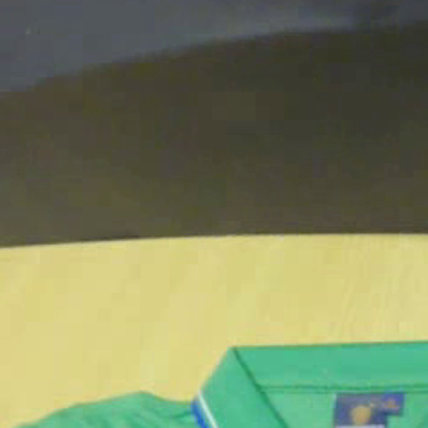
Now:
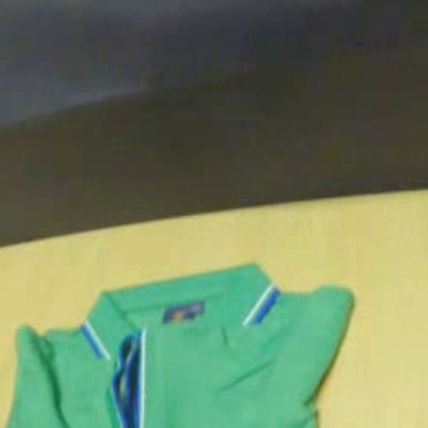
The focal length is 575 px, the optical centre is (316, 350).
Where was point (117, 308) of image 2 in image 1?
[254, 381]
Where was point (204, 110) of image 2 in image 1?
out of view
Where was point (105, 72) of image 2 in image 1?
out of view
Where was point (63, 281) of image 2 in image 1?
[161, 311]
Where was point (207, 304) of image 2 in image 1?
[409, 401]
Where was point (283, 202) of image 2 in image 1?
out of view
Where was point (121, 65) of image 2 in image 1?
out of view
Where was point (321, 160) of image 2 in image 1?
out of view
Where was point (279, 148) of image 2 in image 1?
out of view
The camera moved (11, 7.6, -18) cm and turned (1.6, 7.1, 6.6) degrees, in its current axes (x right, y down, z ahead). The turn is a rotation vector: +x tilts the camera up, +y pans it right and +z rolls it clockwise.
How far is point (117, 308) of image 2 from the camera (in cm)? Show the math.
In image 1: (254, 381)
Lens distortion: too large to triangulate
Estimated depth ≈ 49.6 cm
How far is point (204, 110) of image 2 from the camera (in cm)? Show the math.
In image 1: out of view, so can't triangulate
Estimated depth ≈ 44.9 cm
